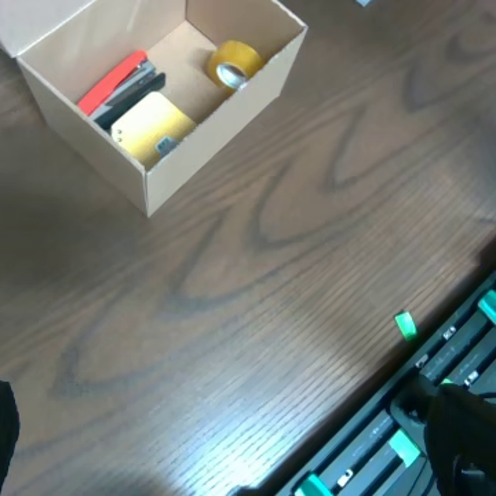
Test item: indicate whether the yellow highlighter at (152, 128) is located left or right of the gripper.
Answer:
left
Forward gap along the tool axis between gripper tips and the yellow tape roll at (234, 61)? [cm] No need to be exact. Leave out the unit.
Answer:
37
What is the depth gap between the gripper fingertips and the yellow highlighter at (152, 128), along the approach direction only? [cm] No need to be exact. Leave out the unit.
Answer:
36
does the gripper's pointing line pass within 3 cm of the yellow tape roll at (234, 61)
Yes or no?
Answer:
No.
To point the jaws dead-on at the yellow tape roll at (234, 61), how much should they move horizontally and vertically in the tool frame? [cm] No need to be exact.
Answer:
right by 1, up by 5
